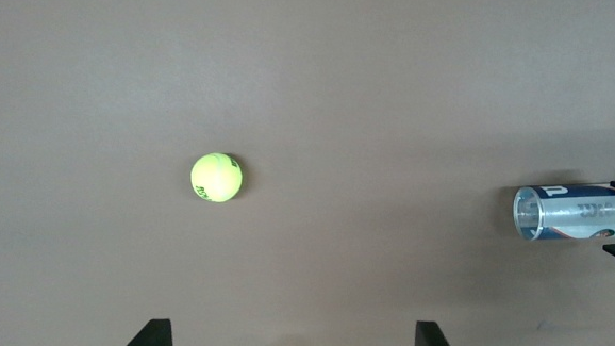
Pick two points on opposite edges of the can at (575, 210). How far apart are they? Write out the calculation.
Physical size ≈ 7.0 cm
Edge pixels: (575, 185), (577, 237)
Size in the image = √((577 − 575)² + (237 − 185)²) = 52 px
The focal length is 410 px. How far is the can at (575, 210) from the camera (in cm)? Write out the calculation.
Depth = focal length × physical size ÷ size in the image = 410 × 7.0 ÷ 52 = 55.2 cm
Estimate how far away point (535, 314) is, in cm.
64.2
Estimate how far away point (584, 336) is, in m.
0.65
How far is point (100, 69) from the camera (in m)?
0.58
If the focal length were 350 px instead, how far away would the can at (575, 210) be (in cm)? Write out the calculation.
Depth = focal length × physical size ÷ size in the image = 350 × 7.0 ÷ 52 = 47.1 cm
